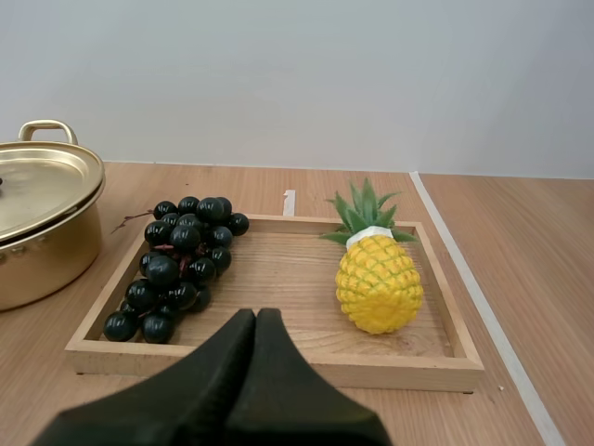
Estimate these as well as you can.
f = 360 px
Q1. From where this photo was taken, how far away is pixel (431, 67), in centimetres? A rough figure will do. Use a full sentence.
A1. From the viewpoint of this photo, pixel (431, 67) is 41 cm away.

Q2. how far away is pixel (418, 59) from pixel (472, 156)
(Unit: centimetres) A rough figure will do. Use a full sentence.
A2. Measured point to point, pixel (472, 156) and pixel (418, 59) are 15 cm apart.

Q3. From the camera, how far is pixel (472, 156), in centimetres? A rough figure will do. Use a full sentence.
A3. The camera depth at pixel (472, 156) is 48 cm.

Q4. How much is the distance from pixel (71, 61) to pixel (469, 123), in centimetres? A rough figure will do. Use a full sentence.
A4. The segment joining pixel (71, 61) and pixel (469, 123) has a length of 48 cm.

Q5. Which of these two is further from the camera: pixel (371, 367), pixel (418, 59)? Use a full sentence.
A5. Between pixel (371, 367) and pixel (418, 59), the more distant from the lens is pixel (418, 59).

Q6. What's the length of the vector from pixel (431, 67) to pixel (496, 187), in centimetres? A rough figure will do. Use a full sentence.
A6. The estimated distance from pixel (496, 187) to pixel (431, 67) is 18 cm.

Q7. How far is pixel (71, 61) from me, looking through this camera, in centimetres? A rough figure will do. Use a full sentence.
A7. The distance between the lens and pixel (71, 61) is 42 cm.

